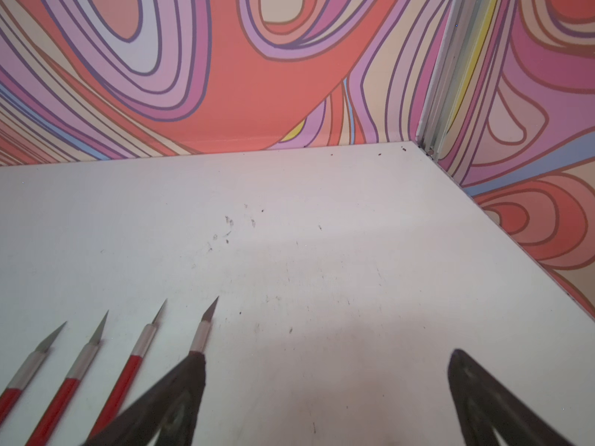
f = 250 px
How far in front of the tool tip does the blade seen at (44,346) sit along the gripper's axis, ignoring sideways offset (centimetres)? Around 5.8 cm
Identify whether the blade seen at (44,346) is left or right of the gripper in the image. Left
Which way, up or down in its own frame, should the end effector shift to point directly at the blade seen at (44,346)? Down
